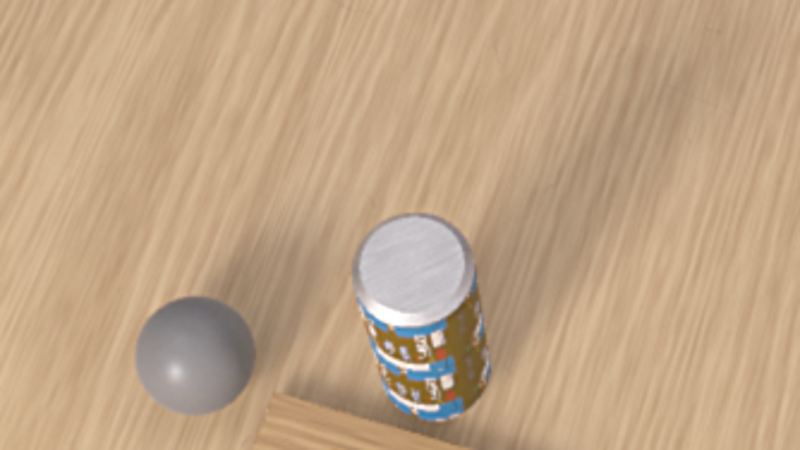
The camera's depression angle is 65°.
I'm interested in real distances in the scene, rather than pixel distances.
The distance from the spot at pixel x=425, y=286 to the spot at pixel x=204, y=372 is 13.8 centimeters.
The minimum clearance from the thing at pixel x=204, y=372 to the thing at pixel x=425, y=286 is 5.7 centimeters.
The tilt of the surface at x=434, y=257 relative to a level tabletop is 0°.
